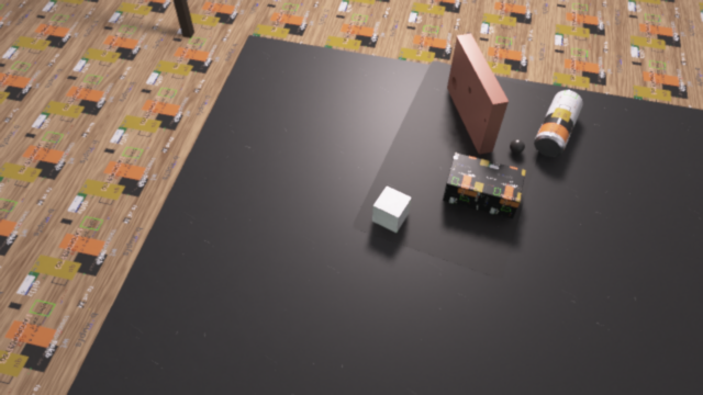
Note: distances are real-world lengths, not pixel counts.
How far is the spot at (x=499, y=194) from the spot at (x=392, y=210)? roughly 0.18 m
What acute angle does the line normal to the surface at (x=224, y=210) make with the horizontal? roughly 90°
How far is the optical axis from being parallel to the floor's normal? roughly 36°
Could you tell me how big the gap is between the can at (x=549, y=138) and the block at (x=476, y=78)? roughly 0.07 m
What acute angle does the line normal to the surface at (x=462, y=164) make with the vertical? roughly 0°
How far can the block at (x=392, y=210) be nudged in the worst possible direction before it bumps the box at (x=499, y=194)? roughly 0.06 m
